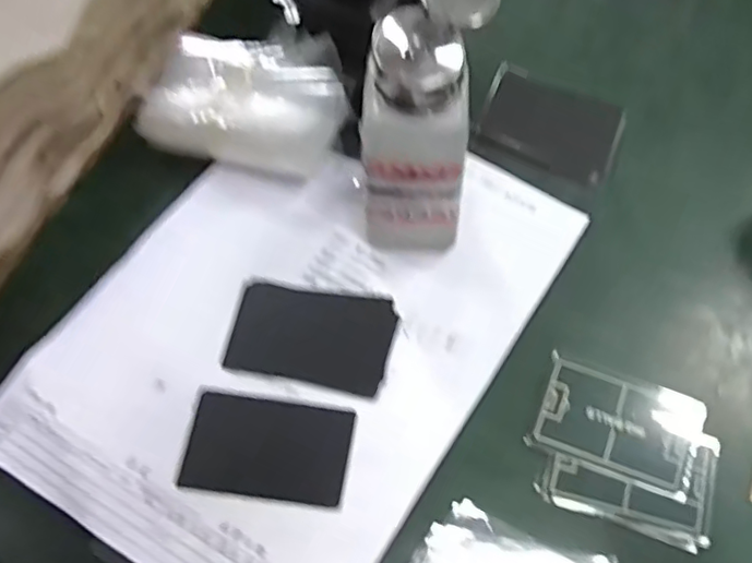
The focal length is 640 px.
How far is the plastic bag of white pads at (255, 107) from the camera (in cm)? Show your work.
Opposite edges: (138, 109), (350, 109)
True size: about 12.6 cm
Size in pixels = 350 - 138 = 212 px
Distance from the camera = focal length * true size / size in pixels = 640 * 12.6 / 212 = 38.0 cm
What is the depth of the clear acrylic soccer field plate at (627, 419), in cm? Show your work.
Opposite edges: (541, 402), (696, 453)
True size: about 8.9 cm
Size in pixels = sqrt((696 - 541)^2 + (453 - 402)^2) = 163 px
Distance from the camera = focal length * true size / size in pixels = 640 * 8.9 / 163 = 34.9 cm
